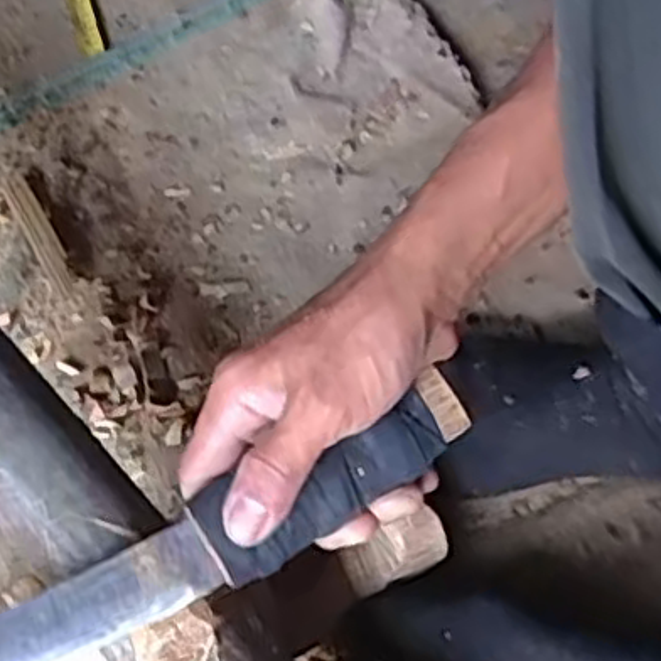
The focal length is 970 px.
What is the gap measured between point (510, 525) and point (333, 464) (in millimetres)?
198

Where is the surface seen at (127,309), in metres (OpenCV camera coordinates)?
(-0.136, -0.014, 0.640)

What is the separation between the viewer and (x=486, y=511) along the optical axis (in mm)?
587

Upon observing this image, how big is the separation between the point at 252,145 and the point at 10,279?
0.21m

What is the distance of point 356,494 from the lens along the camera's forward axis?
0.43m

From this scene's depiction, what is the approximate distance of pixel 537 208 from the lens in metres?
0.43

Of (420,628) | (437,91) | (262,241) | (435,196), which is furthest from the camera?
(437,91)

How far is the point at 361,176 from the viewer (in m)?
0.70

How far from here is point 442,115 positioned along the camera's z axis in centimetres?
72.7

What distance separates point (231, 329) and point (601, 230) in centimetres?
29.5

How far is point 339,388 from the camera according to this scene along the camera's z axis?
0.39 m

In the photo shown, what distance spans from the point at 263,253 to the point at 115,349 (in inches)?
4.87

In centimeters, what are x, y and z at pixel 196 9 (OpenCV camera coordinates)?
(-11.5, -27.7, 80.8)

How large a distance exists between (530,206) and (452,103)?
0.32 meters

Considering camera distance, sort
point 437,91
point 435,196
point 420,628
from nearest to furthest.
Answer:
point 435,196
point 420,628
point 437,91

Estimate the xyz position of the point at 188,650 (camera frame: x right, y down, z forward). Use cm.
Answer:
(-6.2, 13.7, 42.9)

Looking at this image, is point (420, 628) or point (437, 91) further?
point (437, 91)

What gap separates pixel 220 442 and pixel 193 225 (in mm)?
286

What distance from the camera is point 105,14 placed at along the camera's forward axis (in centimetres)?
82.2

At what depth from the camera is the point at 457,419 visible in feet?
1.44

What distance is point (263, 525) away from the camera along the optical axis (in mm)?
407

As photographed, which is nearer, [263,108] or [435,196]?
[435,196]

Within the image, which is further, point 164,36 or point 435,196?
point 164,36
